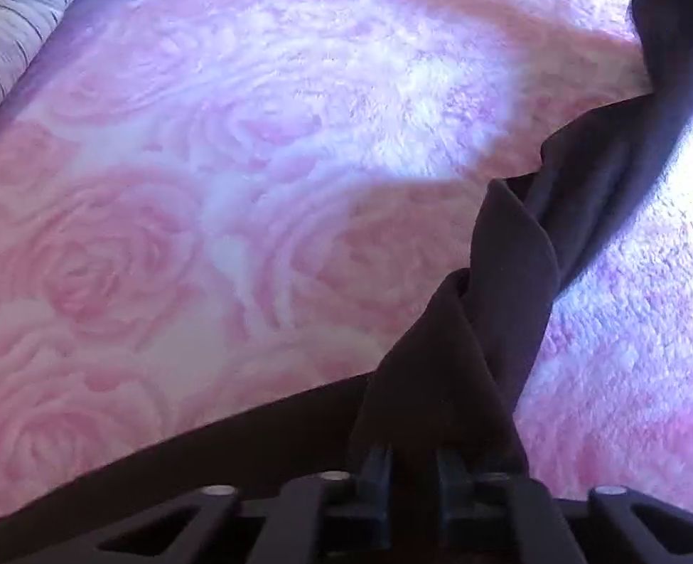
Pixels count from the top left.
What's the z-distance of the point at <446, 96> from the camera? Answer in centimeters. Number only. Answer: 27.6
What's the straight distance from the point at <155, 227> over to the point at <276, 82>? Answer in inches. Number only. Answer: 4.6
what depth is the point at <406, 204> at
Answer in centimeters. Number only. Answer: 23.7
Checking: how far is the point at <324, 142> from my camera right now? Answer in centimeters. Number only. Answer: 26.5
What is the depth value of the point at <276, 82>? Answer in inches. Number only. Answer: 11.8
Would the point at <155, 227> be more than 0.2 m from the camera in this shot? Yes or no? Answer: Yes
